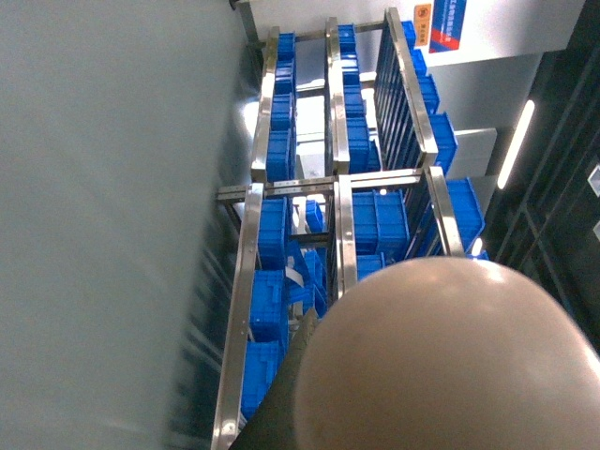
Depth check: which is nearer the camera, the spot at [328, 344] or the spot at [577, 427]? The spot at [577, 427]
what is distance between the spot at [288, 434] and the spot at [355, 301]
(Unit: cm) ~3.4cm
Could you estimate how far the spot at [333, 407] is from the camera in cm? ~7.6cm
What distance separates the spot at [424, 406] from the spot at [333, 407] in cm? ~1.8cm
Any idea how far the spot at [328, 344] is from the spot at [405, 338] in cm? ~1.7cm
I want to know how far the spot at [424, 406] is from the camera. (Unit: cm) ~6.9cm
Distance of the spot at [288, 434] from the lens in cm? ~8.5cm
